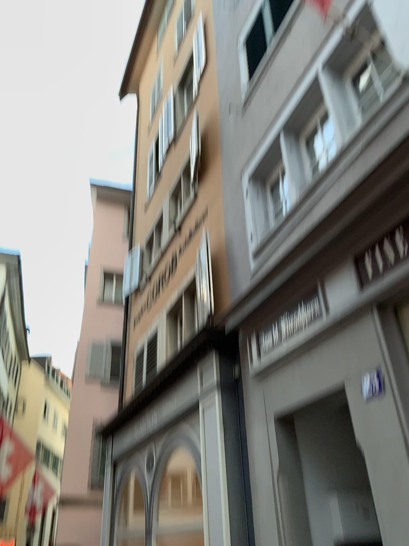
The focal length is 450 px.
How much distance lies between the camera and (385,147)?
3.12 meters

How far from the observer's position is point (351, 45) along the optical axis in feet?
13.2

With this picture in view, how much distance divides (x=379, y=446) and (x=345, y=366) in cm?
60

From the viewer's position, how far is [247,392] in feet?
15.5

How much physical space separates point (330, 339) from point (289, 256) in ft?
2.36

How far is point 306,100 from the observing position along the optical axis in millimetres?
4543

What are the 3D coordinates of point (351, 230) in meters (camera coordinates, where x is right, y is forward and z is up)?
(1.06, 3.26, 0.27)

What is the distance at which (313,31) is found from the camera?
4.37m

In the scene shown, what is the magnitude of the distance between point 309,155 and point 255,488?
10.9 feet

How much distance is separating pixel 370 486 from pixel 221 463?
207 cm

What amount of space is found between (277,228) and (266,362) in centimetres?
132

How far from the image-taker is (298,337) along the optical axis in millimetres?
3873

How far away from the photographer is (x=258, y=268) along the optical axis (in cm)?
467

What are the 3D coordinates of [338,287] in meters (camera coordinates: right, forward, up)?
(1.03, 3.46, -0.16)

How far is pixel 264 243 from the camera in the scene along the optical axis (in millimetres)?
4766

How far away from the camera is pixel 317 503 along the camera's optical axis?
3918 millimetres

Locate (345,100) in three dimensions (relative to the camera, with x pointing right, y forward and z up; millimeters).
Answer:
(1271, 4074, 1500)

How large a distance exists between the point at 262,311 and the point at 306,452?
53.0 inches
